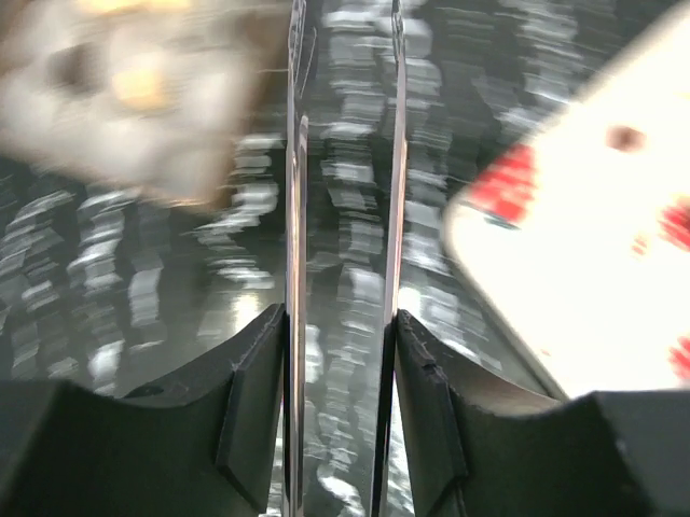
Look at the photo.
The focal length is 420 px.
20 centimeters — is the box at pixel (129, 97) closer than that to the camera?
nope
Which is nearer to the camera, would you say: the spot at pixel (149, 455) or the spot at pixel (368, 447)? Tell me briefly.
Looks like the spot at pixel (149, 455).
Need depth of the spot at pixel (194, 221) from the camera. In cm, please. No need to be exact. Answer in a sentence.
It's roughly 37 centimeters from the lens.
Depth to the spot at pixel (479, 51), please. In cm, please. No need to be exact. Tell me briefly.
37 centimeters or so.
Say the depth of the spot at pixel (9, 210). In cm, please. No need to be exact. Answer in a sentence.
The camera is 36 centimeters from the spot at pixel (9, 210).
